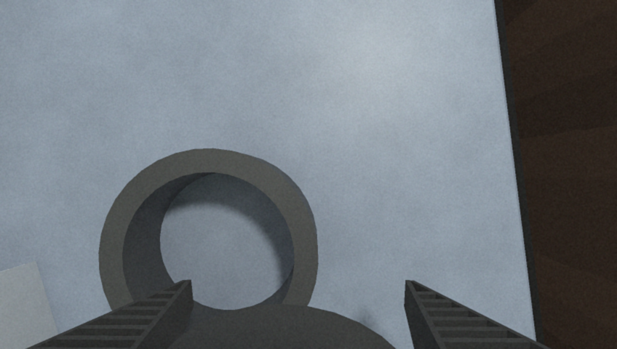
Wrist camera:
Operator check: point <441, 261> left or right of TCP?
right
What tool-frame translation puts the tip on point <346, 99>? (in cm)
2.2 to the right, 6.4 up, 9.1 forward
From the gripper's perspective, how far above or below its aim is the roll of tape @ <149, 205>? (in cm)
2.1 up
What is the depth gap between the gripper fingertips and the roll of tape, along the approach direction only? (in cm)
4.0
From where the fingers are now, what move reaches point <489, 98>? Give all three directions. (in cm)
10.0 to the right, 6.5 up, 9.3 forward
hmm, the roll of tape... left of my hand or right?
left
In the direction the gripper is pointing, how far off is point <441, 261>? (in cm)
6.7
